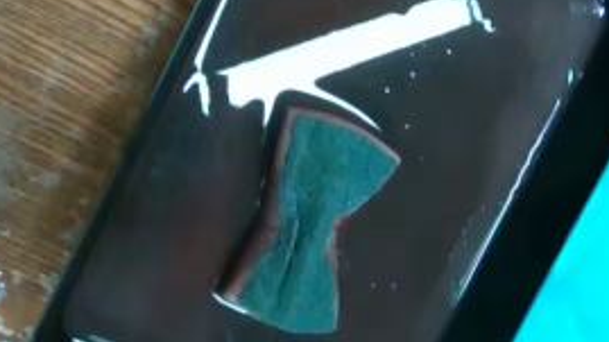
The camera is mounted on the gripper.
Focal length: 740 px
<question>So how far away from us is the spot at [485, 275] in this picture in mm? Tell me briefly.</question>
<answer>Roughly 356mm.</answer>
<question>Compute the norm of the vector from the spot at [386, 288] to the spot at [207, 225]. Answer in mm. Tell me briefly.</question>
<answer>Somewhere around 91mm.</answer>
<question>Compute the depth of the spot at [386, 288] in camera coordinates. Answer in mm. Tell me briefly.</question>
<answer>Roughly 353mm from the viewpoint.</answer>
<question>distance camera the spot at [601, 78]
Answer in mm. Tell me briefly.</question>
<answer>344mm, roughly.</answer>
